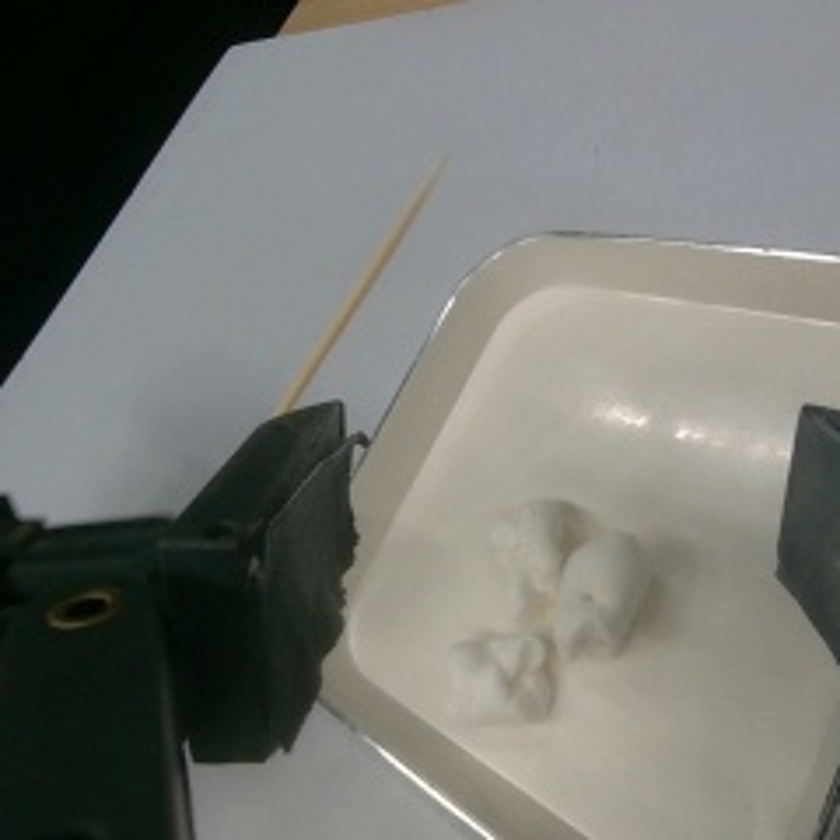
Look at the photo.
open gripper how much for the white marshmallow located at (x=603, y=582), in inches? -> Roughly 0.7 inches
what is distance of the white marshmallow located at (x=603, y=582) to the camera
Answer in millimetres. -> Roughly 168 millimetres
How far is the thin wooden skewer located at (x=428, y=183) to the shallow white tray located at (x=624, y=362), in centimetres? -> Roughly 14.3 centimetres
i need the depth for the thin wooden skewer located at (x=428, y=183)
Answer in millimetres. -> Roughly 317 millimetres
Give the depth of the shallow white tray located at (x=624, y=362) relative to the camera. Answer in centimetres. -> Roughly 22.0 centimetres
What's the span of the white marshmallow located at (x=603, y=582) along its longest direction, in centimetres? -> Roughly 3.0 centimetres
